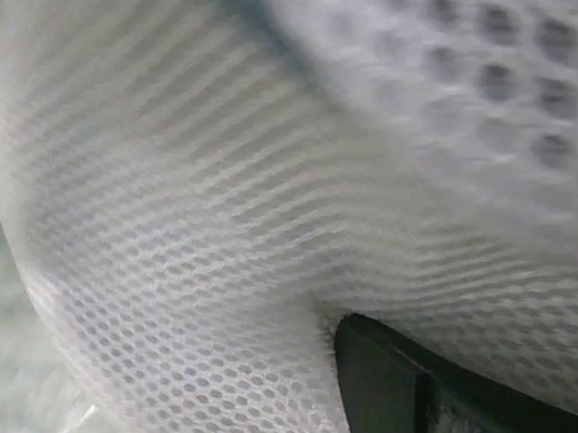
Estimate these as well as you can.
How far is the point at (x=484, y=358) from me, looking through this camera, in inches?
5.1 inches
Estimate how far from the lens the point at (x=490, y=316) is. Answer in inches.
4.9 inches
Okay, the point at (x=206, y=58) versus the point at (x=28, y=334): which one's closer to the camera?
The point at (x=206, y=58)
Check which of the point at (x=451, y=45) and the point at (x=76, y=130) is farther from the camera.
The point at (x=76, y=130)
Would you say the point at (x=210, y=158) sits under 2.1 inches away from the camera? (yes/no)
No
